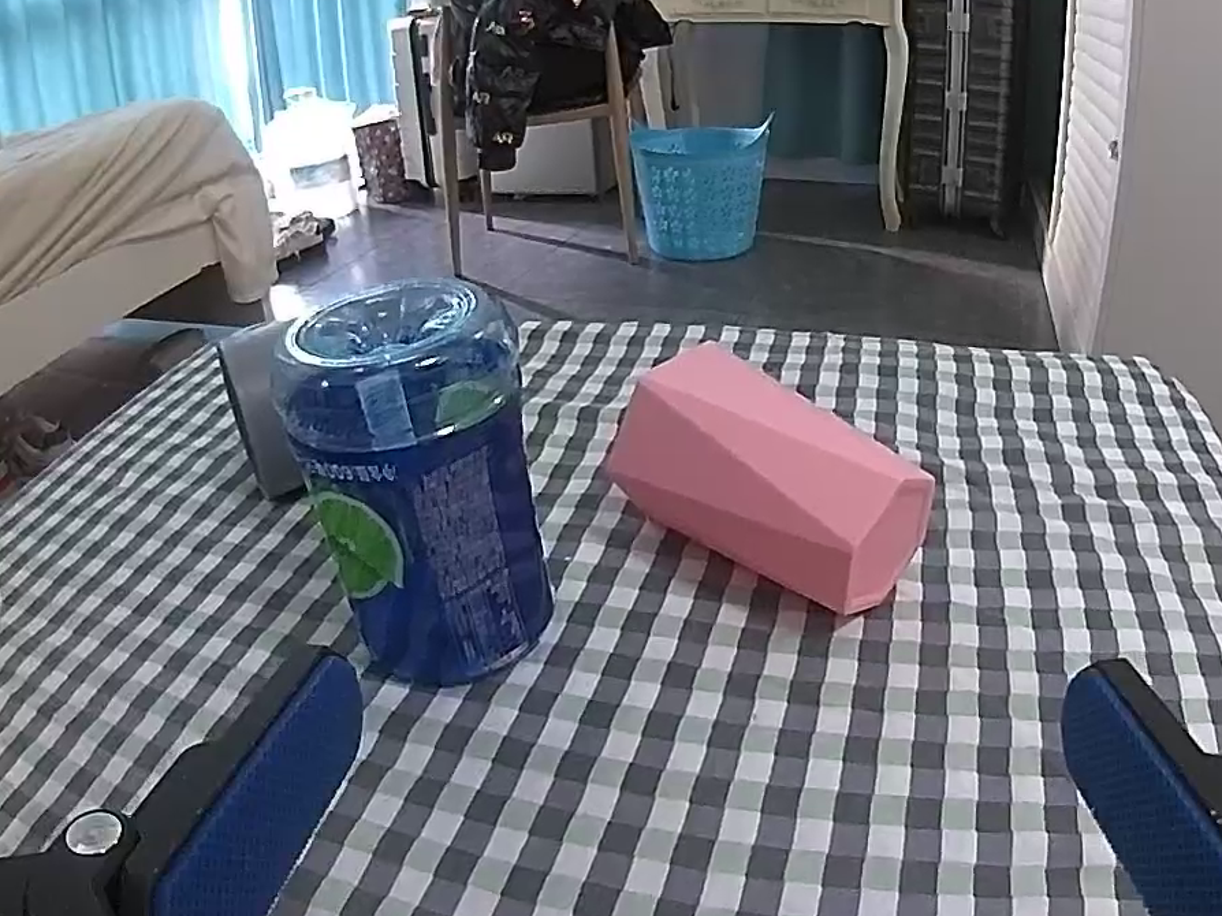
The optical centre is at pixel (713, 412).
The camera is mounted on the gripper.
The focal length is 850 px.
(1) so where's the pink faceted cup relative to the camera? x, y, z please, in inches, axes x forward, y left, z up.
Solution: (10.1, -0.7, -1.0)
